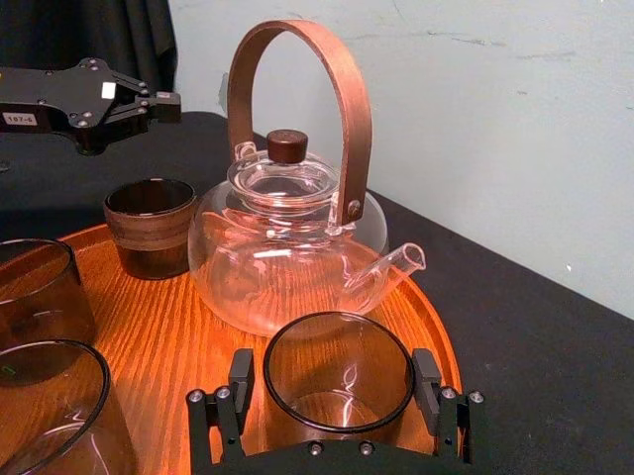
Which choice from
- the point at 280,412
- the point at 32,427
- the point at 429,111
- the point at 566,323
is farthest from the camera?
the point at 429,111

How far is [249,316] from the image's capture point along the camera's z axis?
0.25 metres

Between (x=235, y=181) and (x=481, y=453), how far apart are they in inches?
7.92

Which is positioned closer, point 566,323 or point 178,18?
point 566,323

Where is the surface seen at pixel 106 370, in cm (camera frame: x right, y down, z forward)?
(-8.9, 5.3, 16.2)

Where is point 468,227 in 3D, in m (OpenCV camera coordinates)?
(0.155, -0.017, 0.405)

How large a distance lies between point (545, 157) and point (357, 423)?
0.27 meters

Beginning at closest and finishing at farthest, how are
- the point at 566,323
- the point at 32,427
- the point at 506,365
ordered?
the point at 32,427 → the point at 506,365 → the point at 566,323

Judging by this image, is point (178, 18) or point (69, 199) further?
point (178, 18)

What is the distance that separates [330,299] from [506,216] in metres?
0.22

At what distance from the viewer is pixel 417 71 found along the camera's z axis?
402mm

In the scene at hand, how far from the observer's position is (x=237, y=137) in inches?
11.58

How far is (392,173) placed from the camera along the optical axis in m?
0.47

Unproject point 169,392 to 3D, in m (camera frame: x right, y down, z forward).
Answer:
(-0.086, 0.086, 0.223)

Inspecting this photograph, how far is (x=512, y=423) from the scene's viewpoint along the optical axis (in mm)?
218

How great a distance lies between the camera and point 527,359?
0.26 metres

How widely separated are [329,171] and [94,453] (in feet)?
0.65

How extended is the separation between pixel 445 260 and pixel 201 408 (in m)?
0.27

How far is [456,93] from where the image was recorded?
374mm

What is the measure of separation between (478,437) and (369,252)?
124 mm

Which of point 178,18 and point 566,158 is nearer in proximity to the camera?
point 566,158

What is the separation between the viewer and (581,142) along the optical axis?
303 millimetres

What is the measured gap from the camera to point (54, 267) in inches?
10.06
